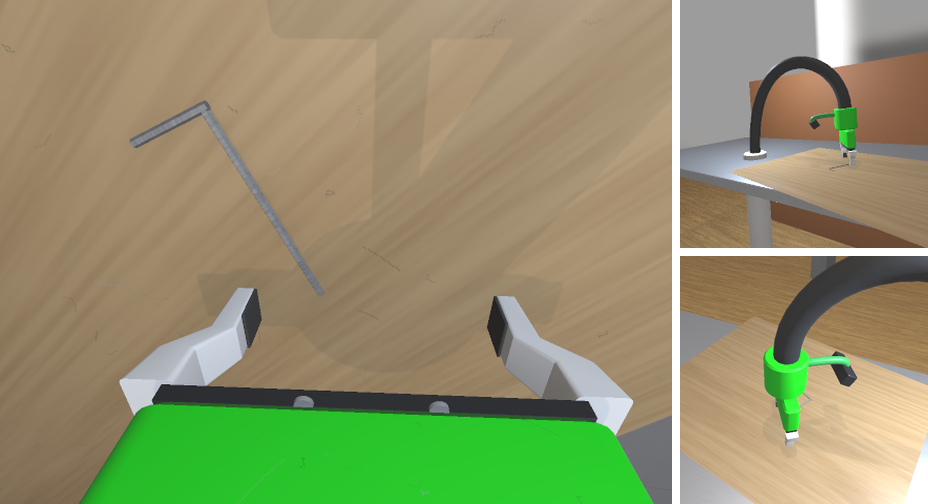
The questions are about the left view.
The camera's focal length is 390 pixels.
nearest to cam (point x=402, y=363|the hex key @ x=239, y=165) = hex key @ x=239, y=165
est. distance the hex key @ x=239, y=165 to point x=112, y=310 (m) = 0.090
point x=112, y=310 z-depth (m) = 0.167
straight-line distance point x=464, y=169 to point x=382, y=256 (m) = 0.042
